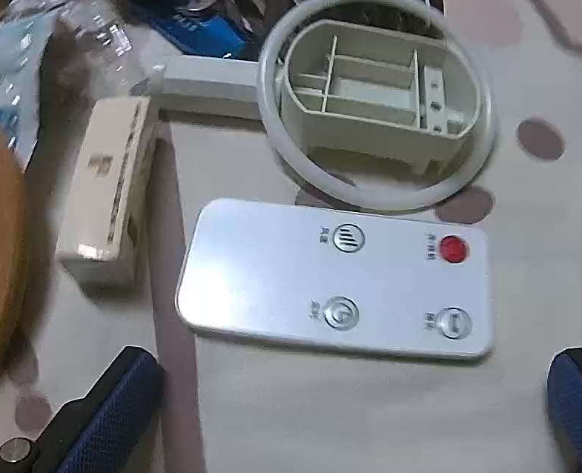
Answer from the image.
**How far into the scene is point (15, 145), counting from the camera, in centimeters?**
Maybe 12.4cm.

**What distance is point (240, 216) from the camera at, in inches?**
Approximately 5.2in.

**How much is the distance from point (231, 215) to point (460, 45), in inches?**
Estimated: 4.0in.

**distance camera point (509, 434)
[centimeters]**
About 10.3cm.

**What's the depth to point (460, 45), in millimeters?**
The depth is 148mm.

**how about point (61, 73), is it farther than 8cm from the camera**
yes

